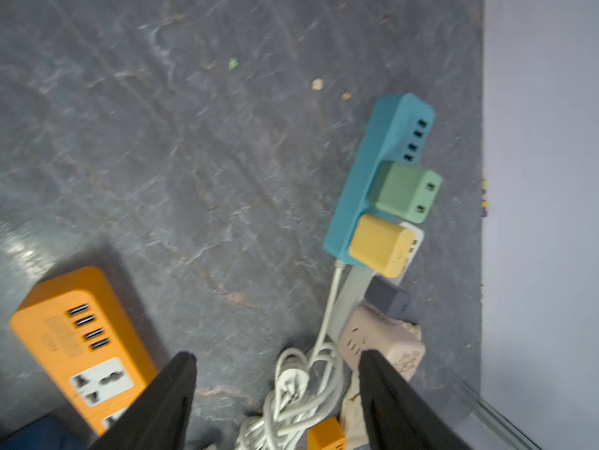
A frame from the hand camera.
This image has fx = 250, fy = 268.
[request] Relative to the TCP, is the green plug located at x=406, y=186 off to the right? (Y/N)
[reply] Y
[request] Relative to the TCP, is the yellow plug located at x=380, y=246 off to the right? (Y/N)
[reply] Y
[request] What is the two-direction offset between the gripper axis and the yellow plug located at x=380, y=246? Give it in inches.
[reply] right: 3.8, then down: 1.2
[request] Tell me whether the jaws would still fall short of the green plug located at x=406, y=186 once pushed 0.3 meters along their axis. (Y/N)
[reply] N
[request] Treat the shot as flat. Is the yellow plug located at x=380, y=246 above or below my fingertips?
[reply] above
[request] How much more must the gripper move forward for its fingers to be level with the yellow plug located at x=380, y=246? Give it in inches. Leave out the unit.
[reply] 5.0
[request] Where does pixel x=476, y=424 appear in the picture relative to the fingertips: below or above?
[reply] below
